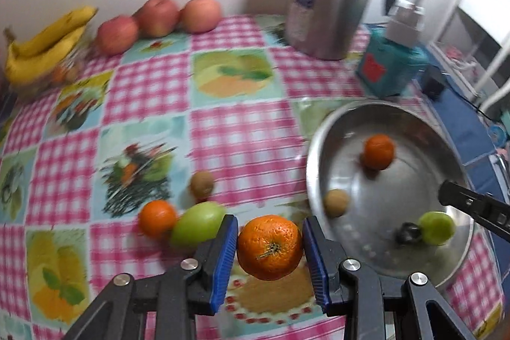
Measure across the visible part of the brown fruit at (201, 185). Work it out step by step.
Real size ≈ 2.2 cm
Opposite edges: (189, 183), (213, 187)
Apparent size = √((213 - 189)² + (187 - 183)²) = 24 px
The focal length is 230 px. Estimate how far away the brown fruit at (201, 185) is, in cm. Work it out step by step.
Distance from the camera = focal length × real size / apparent size = 230 × 2.2 / 24 = 21.1 cm
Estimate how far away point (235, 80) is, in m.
0.291
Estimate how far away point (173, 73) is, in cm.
28.8
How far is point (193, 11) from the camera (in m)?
0.309
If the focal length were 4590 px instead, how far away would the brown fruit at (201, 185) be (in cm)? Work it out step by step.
Distance from the camera = focal length × real size / apparent size = 4590 × 2.2 / 24 = 420.8 cm
